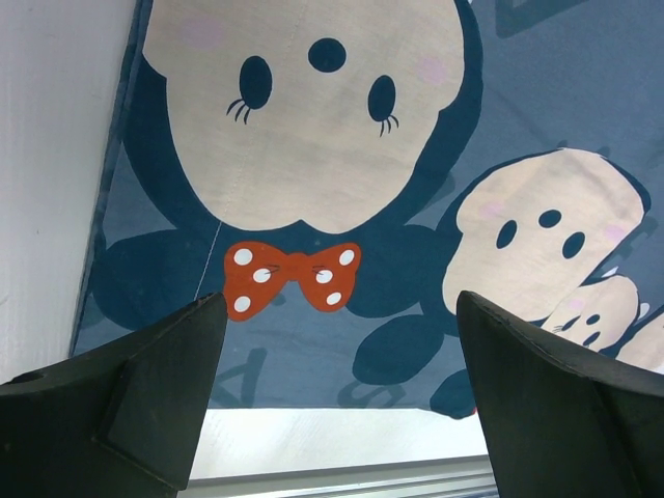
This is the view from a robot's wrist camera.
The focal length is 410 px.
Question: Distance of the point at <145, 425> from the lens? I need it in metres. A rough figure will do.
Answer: 0.09 m.

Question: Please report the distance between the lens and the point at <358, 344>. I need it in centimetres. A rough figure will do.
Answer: 27 cm.

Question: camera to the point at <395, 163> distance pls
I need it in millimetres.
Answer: 201 mm.

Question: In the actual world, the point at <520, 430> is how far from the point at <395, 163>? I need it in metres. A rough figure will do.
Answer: 0.14 m.

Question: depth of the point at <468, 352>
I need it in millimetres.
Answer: 135 mm.

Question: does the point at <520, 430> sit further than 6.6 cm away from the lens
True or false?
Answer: True.

